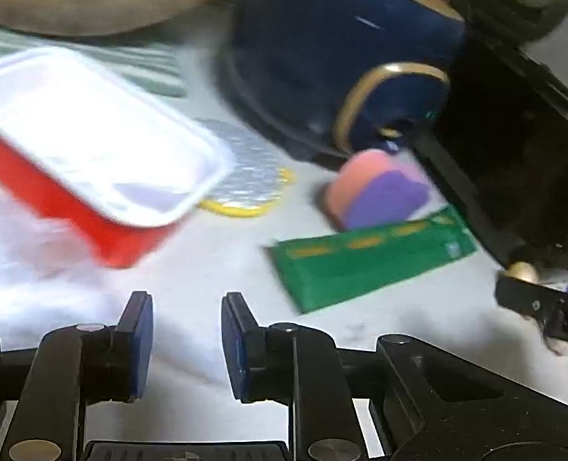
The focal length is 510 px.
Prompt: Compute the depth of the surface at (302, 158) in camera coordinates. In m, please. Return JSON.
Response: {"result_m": 0.475}

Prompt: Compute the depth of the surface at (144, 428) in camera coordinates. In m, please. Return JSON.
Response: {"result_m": 0.234}

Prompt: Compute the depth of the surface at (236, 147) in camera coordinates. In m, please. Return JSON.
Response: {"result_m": 0.417}

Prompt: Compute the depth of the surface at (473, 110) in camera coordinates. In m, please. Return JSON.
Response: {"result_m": 0.517}

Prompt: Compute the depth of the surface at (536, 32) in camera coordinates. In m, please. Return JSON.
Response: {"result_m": 0.637}

